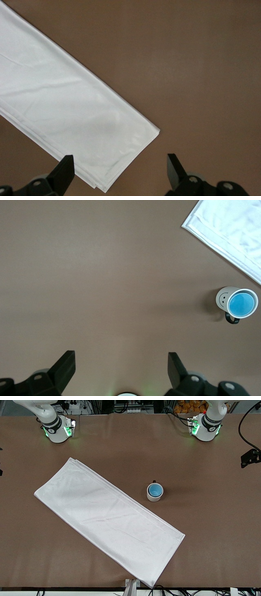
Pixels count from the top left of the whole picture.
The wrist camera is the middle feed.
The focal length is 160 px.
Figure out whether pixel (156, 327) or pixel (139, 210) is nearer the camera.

pixel (139, 210)

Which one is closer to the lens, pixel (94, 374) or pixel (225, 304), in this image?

pixel (225, 304)

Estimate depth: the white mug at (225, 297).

20.1 inches

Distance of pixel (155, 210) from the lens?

20.5 inches

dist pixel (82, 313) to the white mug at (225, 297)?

19.7 inches

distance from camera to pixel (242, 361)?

24.4 inches

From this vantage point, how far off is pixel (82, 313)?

23.4 inches

